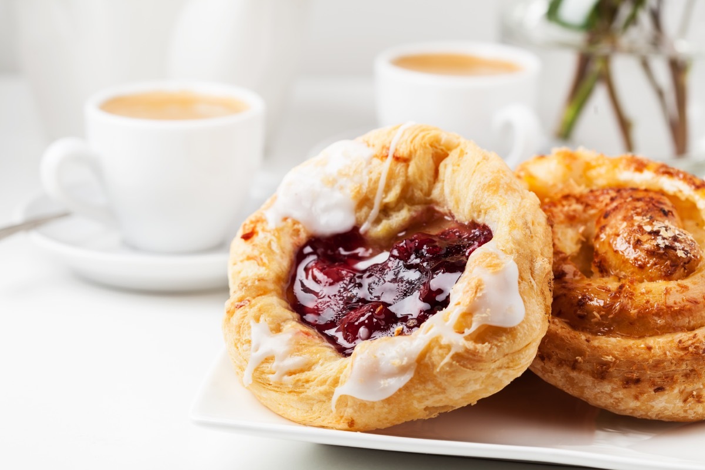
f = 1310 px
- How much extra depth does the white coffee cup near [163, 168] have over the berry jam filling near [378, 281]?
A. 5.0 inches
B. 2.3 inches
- A
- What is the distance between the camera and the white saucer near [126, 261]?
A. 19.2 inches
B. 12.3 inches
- A
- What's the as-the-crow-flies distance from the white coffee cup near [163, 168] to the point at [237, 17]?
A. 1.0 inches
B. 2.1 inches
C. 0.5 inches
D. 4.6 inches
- D
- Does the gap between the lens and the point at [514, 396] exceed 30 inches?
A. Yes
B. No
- B
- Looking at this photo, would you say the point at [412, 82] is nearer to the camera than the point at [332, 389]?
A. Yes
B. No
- B
